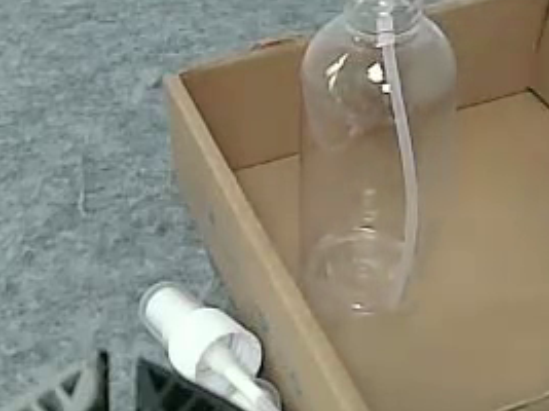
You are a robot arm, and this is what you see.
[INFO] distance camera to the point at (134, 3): 52.7 centimetres
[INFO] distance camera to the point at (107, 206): 41.4 centimetres
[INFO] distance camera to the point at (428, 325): 35.0 centimetres
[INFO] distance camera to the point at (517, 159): 41.3 centimetres
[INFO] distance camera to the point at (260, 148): 40.4 centimetres
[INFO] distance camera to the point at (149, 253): 39.4 centimetres
